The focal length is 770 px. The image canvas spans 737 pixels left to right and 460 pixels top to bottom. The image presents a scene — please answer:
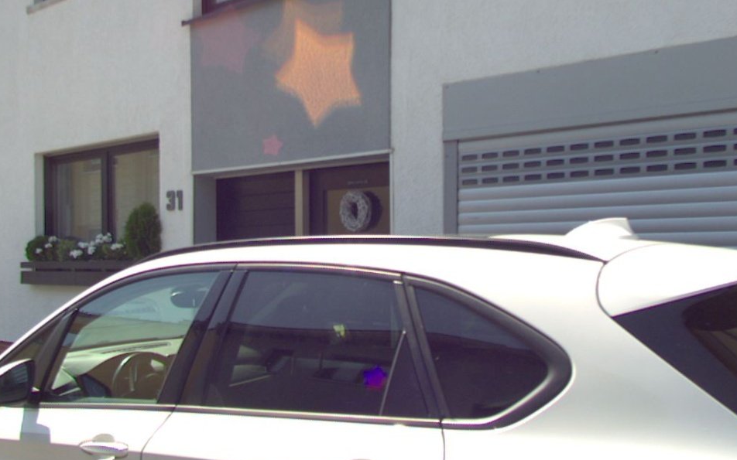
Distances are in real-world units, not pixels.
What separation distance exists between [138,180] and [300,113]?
2.85 metres

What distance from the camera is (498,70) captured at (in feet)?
15.7

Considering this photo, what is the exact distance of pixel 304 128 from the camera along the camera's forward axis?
5728 mm

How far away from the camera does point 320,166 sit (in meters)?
5.97

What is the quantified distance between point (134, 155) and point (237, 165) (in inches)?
87.4

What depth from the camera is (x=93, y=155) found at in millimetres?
7800

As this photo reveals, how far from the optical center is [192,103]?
6.48 meters

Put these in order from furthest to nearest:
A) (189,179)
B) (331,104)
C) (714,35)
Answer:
(189,179), (331,104), (714,35)

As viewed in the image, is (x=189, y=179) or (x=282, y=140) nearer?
(x=282, y=140)

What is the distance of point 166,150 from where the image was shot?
757 cm

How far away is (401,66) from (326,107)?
2.17 feet

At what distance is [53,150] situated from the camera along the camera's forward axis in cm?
789

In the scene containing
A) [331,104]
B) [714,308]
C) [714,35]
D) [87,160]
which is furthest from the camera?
[87,160]

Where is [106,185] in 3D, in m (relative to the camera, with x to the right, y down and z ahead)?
(-2.82, -0.46, 8.14)

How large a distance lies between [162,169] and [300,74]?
5.74ft

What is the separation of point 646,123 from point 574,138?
405 mm

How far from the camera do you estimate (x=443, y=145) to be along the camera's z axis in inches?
198

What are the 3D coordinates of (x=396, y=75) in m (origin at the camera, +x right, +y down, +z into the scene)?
(0.18, -1.01, 5.23)

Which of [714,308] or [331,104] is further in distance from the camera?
[331,104]

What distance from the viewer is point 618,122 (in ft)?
14.2

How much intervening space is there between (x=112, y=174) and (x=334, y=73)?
3.08m

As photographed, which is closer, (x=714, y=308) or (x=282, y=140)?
(x=714, y=308)

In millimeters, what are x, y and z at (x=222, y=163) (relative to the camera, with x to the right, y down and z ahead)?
(-1198, -530, 6267)
